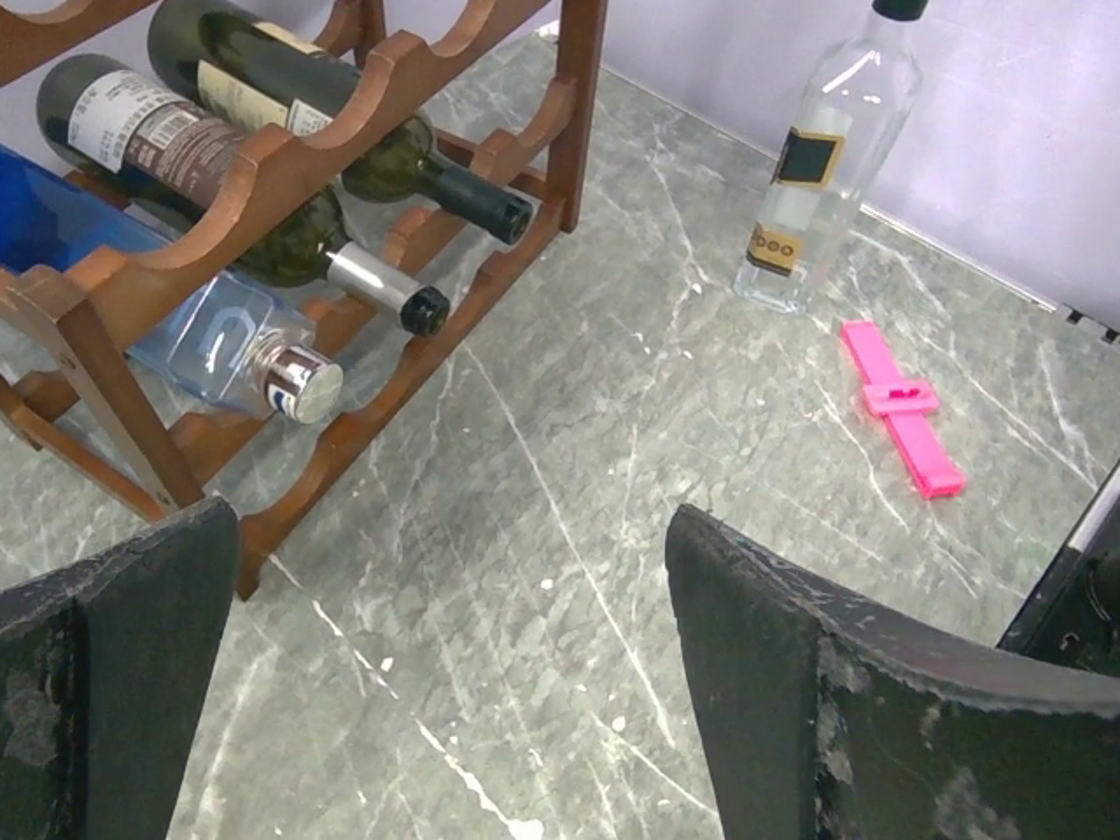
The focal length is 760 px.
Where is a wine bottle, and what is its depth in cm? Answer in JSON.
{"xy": [861, 91], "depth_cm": 48.1}
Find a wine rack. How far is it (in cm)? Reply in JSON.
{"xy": [88, 307], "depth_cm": 27.4}
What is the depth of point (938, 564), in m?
0.50
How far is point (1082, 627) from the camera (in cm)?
46.4
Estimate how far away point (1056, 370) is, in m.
0.59
